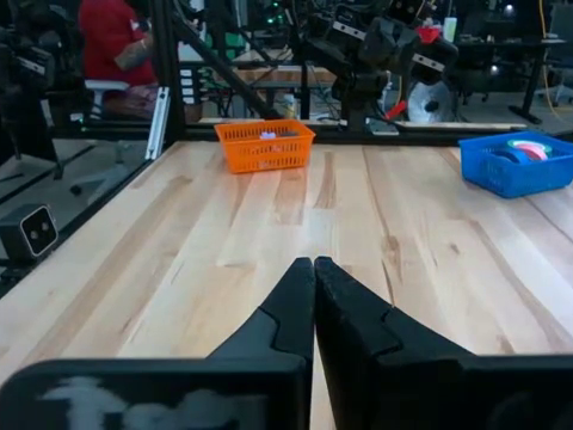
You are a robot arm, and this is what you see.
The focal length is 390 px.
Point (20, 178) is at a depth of 105.7 inches.
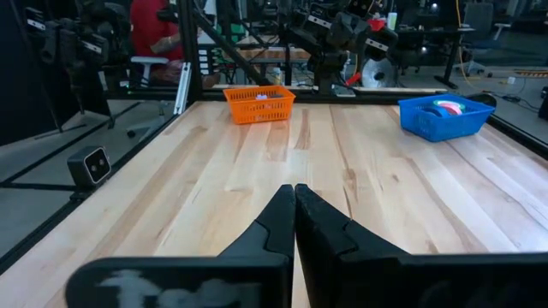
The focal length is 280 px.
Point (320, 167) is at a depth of 18.1 inches.
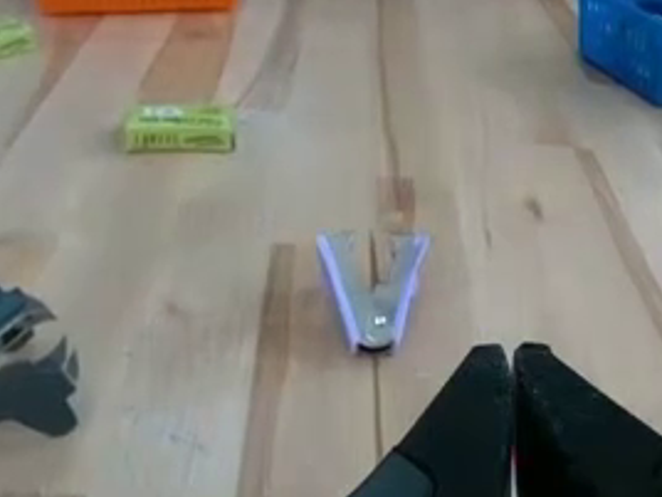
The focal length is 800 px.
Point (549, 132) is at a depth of 18.2 inches.
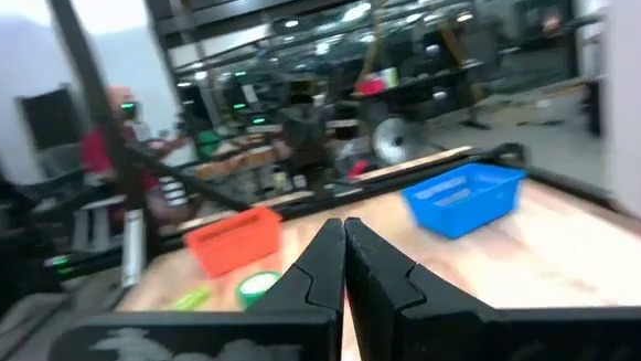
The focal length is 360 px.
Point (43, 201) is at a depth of 31.8 inches.
